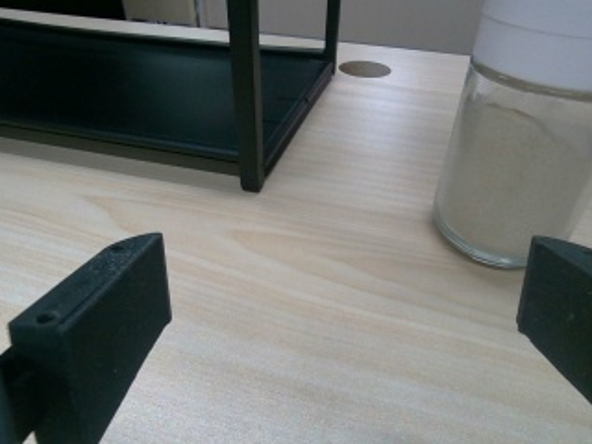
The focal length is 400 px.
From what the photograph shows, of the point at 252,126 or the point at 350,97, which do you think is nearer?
the point at 252,126

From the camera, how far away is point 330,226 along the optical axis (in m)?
0.254

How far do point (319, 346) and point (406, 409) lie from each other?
0.046 m

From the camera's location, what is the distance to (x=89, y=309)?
2.50 inches

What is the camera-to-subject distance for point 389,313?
202 mm

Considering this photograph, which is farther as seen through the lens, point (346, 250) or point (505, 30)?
point (346, 250)

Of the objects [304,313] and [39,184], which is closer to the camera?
[304,313]

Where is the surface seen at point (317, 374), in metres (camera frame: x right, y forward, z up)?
(0.009, 0.175, -0.067)

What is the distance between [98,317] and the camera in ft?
0.216

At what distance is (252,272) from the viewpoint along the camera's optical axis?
0.222m

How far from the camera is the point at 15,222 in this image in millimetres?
252

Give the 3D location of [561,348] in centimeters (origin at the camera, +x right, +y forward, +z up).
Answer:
(5.7, 8.5, -2.7)

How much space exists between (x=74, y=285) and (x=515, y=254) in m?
0.216

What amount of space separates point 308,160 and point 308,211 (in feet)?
0.218

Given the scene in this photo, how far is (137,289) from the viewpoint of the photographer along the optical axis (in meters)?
0.079

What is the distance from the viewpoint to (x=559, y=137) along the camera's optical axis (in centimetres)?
17.4

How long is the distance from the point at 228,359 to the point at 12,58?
44.3 centimetres
